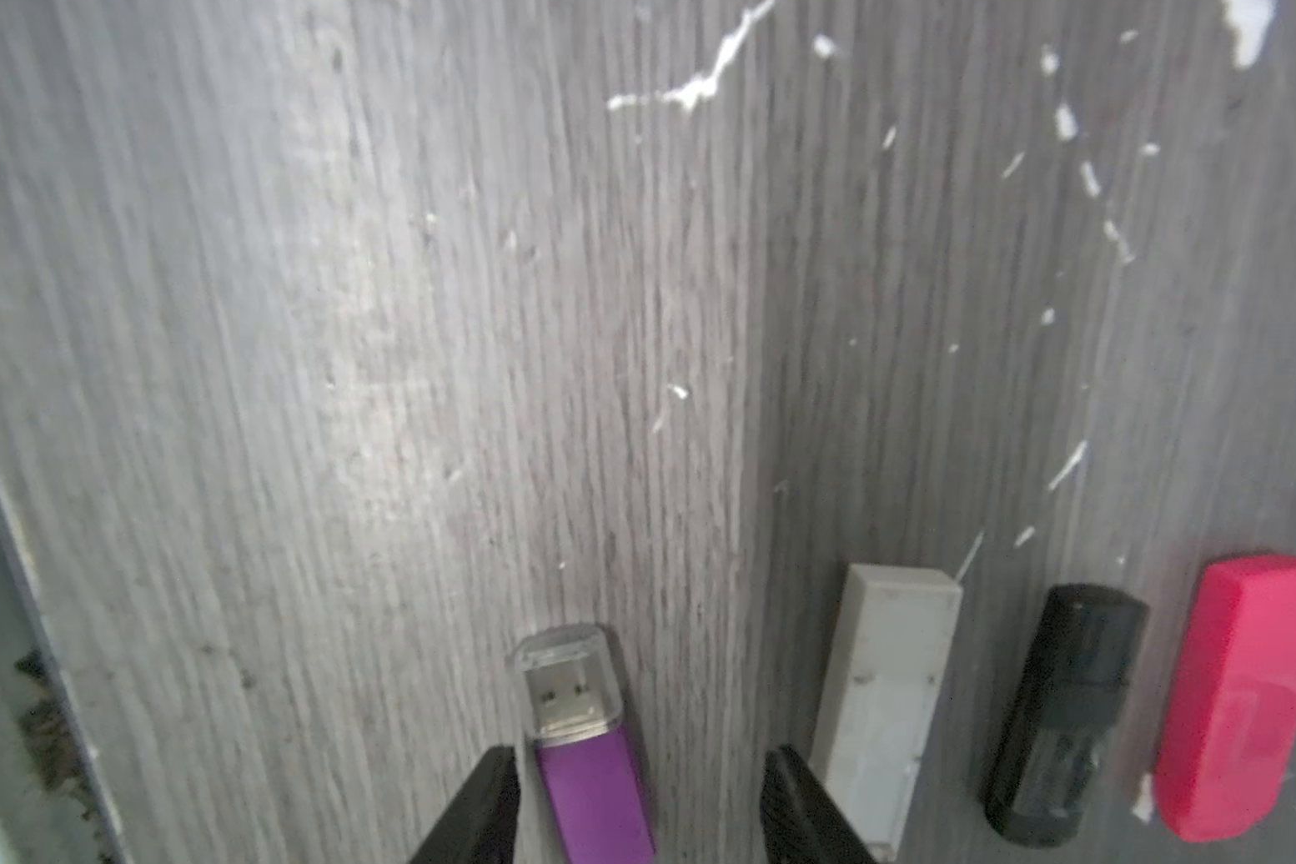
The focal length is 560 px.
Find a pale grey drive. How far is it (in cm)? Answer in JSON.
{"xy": [888, 703], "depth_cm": 10.1}
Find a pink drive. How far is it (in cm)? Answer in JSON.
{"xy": [1244, 694], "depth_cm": 10.3}
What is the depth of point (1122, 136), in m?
0.083
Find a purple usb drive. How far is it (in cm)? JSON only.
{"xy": [594, 803], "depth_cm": 9.9}
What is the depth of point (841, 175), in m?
0.082
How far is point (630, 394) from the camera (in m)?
0.088
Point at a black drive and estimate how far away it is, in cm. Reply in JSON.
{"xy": [1063, 710], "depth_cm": 10.2}
